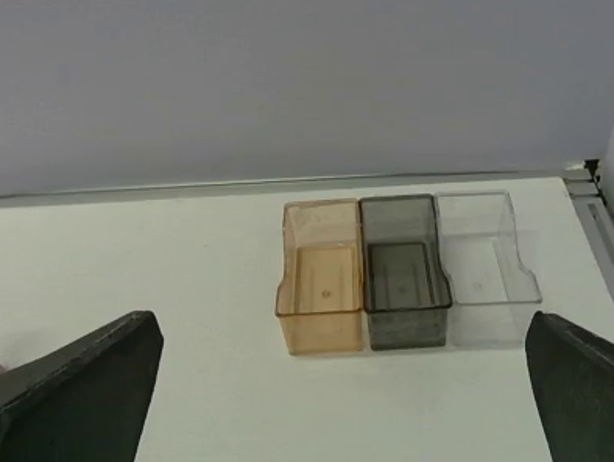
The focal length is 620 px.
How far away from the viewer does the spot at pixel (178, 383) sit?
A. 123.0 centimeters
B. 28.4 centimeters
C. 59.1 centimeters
C
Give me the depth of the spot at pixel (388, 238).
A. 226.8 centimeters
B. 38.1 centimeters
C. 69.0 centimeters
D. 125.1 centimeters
C
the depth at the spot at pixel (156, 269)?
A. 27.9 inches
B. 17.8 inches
A
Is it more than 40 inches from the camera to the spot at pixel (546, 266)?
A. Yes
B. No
B
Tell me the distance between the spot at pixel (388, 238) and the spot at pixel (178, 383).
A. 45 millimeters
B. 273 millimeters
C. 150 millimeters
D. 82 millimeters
B
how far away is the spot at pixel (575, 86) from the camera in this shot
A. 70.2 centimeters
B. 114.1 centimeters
A
